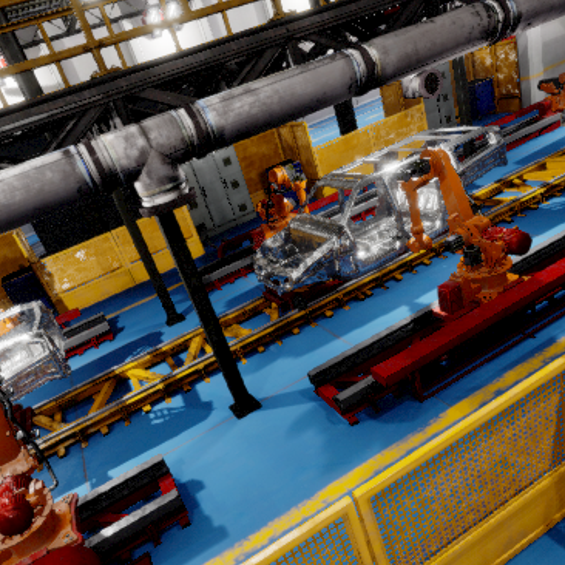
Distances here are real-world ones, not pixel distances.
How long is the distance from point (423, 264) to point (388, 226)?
150 cm

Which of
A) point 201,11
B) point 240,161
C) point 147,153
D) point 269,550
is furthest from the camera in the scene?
point 240,161

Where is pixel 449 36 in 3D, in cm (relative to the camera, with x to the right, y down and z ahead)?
(189, -275, 585)

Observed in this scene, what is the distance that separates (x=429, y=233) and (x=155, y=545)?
6.36 m

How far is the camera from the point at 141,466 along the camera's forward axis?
5431mm

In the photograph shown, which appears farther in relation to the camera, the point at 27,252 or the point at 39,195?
the point at 27,252

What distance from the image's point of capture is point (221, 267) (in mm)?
11381

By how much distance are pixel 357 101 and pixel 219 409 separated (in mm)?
29666

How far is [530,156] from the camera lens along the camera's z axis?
1264 cm

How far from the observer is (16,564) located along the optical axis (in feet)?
14.2

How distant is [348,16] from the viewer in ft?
19.1

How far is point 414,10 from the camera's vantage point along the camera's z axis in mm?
6201

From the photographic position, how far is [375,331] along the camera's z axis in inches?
289

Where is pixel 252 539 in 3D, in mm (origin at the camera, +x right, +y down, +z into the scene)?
(-288, 2480, 4549)

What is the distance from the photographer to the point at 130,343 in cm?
964

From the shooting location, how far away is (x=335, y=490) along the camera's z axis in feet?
15.8

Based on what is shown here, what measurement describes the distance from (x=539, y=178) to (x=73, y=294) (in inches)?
439

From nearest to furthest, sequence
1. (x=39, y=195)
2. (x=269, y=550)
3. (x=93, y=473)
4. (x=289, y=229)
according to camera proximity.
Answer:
(x=269, y=550) < (x=39, y=195) < (x=93, y=473) < (x=289, y=229)

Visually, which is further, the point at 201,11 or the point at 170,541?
the point at 201,11

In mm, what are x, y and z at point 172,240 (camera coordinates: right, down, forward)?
(-1225, -448, 5527)

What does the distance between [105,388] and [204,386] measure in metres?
1.78

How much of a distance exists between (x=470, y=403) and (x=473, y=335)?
801 mm
